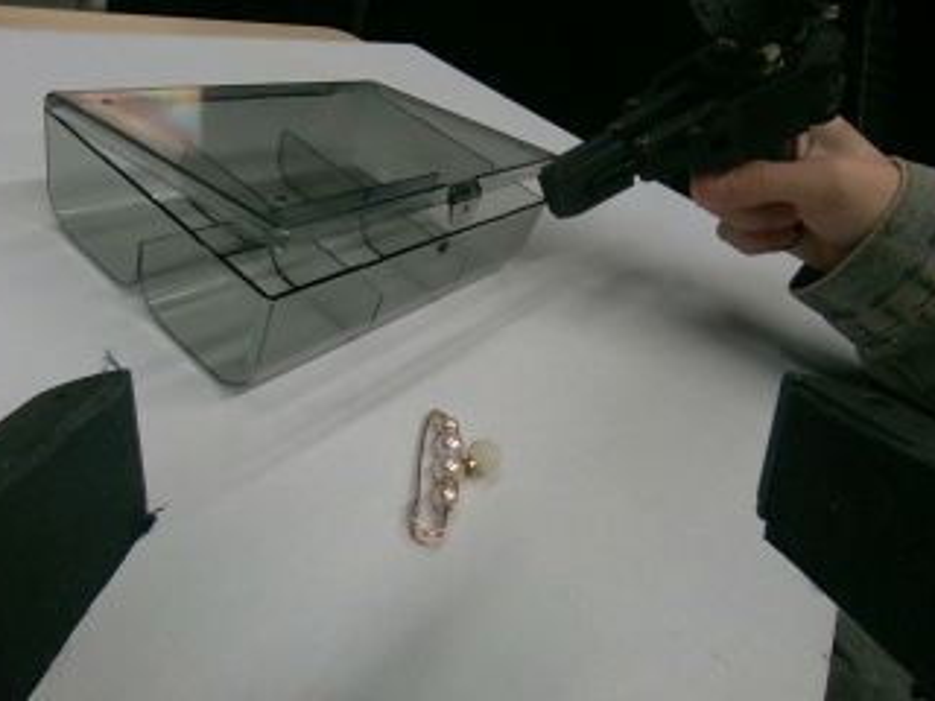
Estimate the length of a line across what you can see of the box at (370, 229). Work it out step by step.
True span ≈ 20.1 cm
Opposite edges: (75, 239), (530, 225)
Span in pixels = √((530 - 75)² + (239 - 225)²) = 455 px
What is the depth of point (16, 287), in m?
0.22
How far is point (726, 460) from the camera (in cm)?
27.5
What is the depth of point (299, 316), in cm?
20.1
